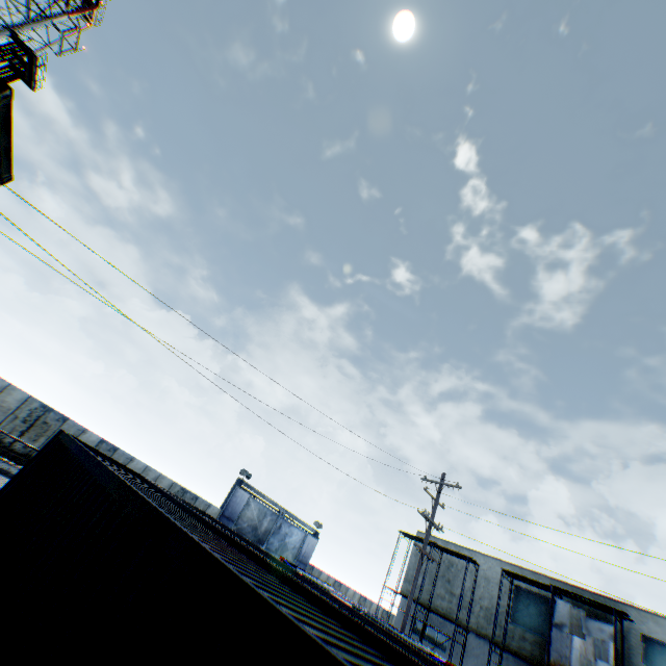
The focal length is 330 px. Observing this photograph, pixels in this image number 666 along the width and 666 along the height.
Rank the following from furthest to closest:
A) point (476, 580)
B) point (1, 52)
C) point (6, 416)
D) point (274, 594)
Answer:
point (1, 52) → point (476, 580) → point (6, 416) → point (274, 594)

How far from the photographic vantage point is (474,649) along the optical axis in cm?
2345

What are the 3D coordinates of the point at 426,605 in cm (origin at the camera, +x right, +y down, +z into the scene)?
(751, 2194, 2684)

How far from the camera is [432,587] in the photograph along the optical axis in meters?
26.5

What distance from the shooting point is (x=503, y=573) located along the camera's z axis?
23.3m

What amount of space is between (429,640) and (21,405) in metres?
32.9

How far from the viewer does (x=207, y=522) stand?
6.44 metres

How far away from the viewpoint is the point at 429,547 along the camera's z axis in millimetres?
29672

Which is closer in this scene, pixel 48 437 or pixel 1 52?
pixel 48 437

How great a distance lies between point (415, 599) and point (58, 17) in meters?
60.8

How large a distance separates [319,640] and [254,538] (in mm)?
33127

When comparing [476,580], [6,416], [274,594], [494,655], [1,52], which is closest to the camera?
[274,594]

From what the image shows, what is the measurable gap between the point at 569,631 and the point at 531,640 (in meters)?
3.91

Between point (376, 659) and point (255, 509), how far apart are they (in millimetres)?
30650

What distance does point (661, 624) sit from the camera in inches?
760

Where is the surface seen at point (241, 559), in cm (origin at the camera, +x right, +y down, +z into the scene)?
(-122, 304, 447)

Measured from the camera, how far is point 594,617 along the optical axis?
2103cm

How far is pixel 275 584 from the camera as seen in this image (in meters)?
3.84

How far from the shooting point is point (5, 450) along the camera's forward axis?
19.4 meters

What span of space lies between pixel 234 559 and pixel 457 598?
99.8 feet

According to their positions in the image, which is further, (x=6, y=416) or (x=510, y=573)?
(x=510, y=573)

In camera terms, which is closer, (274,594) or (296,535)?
(274,594)

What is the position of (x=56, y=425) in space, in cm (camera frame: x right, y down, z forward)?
(-1755, 585, 2116)
